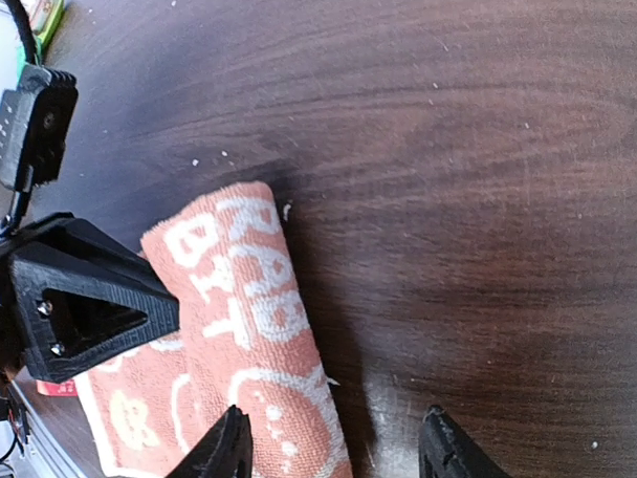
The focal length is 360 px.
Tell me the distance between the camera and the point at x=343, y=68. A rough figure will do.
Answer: 14cm.
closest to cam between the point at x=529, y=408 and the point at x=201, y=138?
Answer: The point at x=529, y=408.
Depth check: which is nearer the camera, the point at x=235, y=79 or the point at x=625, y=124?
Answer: The point at x=625, y=124.
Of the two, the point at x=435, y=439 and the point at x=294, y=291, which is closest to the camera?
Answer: The point at x=435, y=439.
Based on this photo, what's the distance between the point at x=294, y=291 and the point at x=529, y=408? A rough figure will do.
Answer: 9cm.
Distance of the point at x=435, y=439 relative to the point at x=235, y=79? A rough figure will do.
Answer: 18cm.
